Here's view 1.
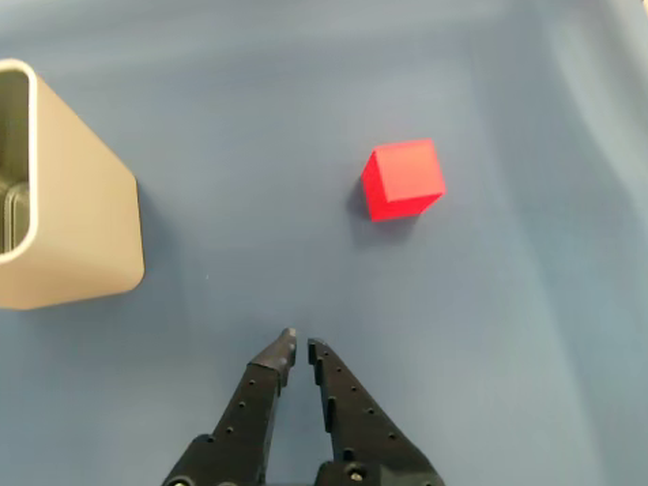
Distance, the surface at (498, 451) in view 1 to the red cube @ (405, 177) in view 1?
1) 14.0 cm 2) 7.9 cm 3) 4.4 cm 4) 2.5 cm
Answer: 1
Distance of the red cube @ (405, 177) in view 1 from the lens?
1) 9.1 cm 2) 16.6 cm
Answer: 2
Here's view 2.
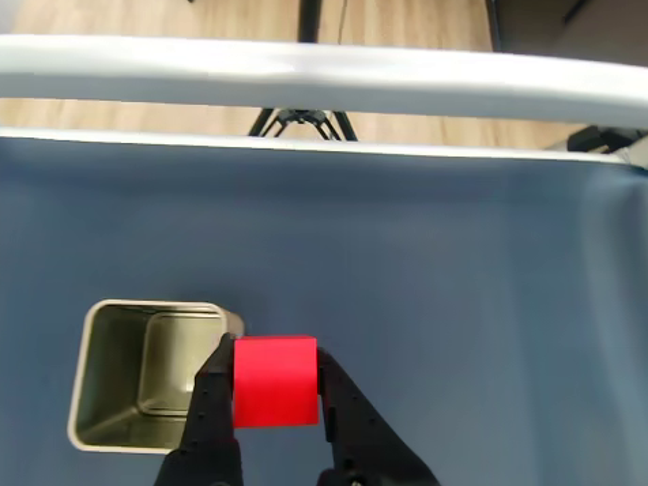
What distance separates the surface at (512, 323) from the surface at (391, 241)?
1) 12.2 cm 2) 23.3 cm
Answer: 1
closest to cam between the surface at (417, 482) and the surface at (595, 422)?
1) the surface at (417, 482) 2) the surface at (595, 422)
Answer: 1
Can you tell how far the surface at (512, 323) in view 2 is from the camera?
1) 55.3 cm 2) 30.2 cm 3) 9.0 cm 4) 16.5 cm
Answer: 2
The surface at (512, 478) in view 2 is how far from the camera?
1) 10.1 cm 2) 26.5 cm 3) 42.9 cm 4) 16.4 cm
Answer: 2
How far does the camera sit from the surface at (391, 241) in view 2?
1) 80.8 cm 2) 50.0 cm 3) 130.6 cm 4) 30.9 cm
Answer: 4
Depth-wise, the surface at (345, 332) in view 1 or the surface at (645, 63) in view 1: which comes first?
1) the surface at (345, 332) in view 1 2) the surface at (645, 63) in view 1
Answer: 1
